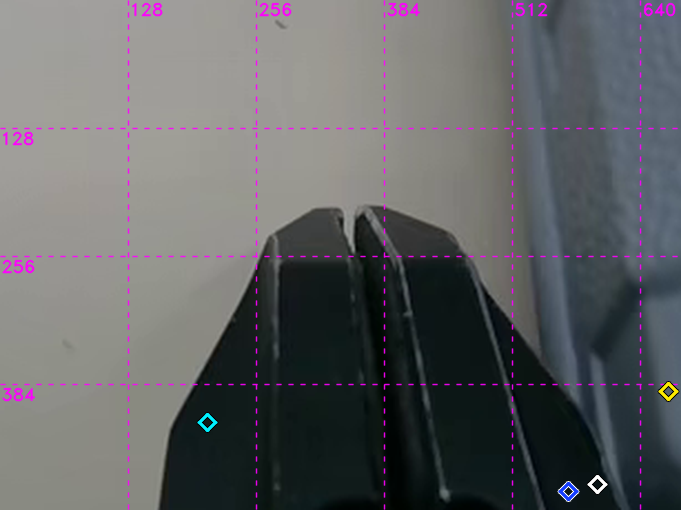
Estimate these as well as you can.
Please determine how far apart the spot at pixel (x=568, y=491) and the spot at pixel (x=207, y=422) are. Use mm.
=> 26mm
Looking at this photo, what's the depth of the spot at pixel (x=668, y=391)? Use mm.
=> 66mm
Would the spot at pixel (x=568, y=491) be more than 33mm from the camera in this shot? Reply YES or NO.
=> YES
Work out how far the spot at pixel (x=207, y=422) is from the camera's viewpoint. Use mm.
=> 63mm
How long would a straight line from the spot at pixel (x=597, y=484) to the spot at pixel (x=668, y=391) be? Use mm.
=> 10mm
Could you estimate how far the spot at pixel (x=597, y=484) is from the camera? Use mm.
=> 61mm
